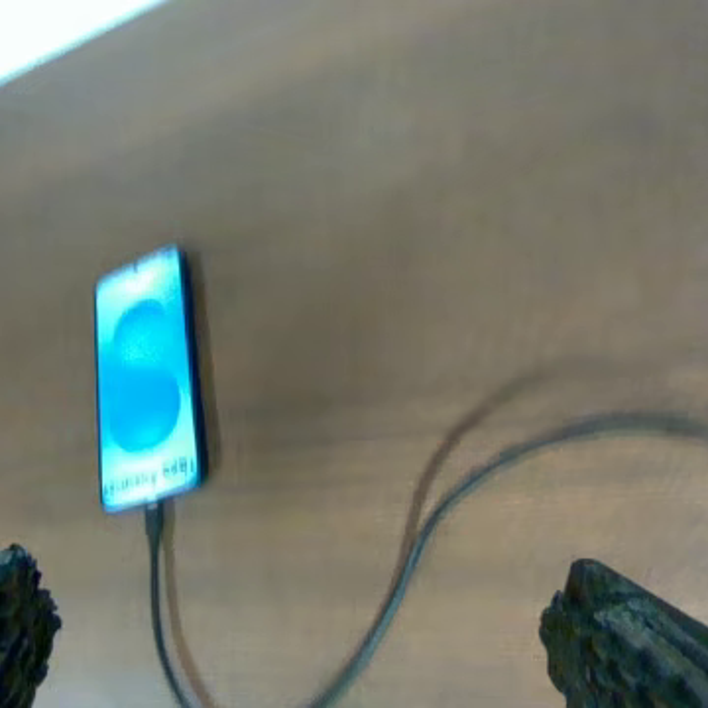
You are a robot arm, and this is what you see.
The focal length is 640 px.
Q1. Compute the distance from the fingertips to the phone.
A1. About 29.7 centimetres from the phone.

